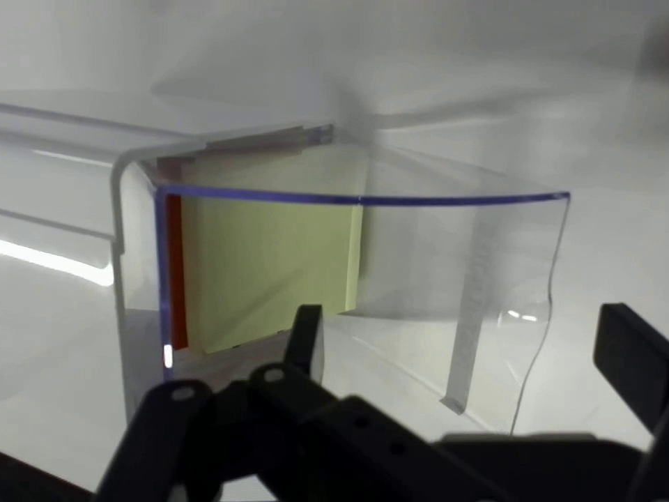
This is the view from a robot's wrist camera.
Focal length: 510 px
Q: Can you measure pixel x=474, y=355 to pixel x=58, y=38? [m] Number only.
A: 0.280
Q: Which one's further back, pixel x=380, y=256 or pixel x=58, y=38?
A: pixel x=58, y=38
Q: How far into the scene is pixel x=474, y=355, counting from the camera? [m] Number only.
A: 0.247
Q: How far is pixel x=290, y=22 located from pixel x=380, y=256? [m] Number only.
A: 0.116
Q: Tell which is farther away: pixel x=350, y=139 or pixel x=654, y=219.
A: pixel x=350, y=139
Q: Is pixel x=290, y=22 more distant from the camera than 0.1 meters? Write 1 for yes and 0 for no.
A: 1
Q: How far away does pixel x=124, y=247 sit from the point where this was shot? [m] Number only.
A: 0.134
